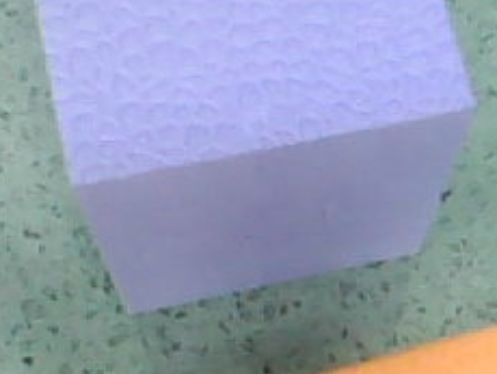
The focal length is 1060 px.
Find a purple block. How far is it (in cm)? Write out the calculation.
Pixel: (262, 87)
Edges: (55, 96), (447, 18)
Apparent size = sqrt((447 - 55)^2 + (96 - 18)^2) = 400 px
Real size: about 6.0 cm
Distance = focal length * real size / apparent size = 1060 * 6.0 / 400 = 15.9 cm
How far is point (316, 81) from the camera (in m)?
0.16
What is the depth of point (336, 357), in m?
0.21
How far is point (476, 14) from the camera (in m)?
0.23
